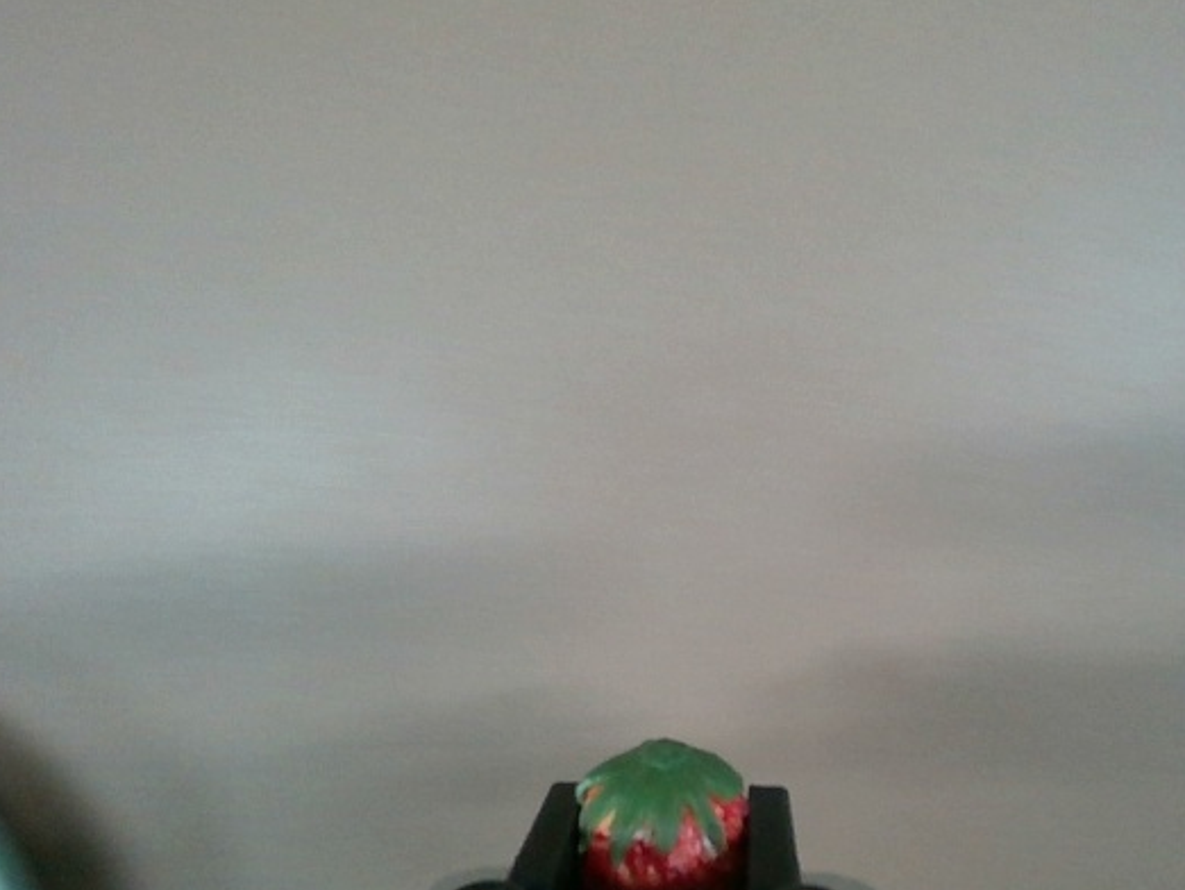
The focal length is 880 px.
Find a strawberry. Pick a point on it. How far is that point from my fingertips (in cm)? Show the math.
Where the fingertips would meet: at (666, 869), depth ~ 16.4 cm
Strawberry: at (661, 809), depth ~ 13.7 cm
Ahead = object depth - fingertip depth = 13.7 - 16.4 = -2.7 cm
Right of the fingertips ~ 0.1 cm
Down from the fingertips ~ -2.0 cm
Distance = sqrt(ahead**2 + right**2 + down**2) = sqrt((-2.7)**2 + 0.1**2 + (-2.0)**2) = 3.4 cm
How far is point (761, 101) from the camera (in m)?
0.245
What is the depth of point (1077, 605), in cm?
25.3
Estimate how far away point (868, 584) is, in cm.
25.5
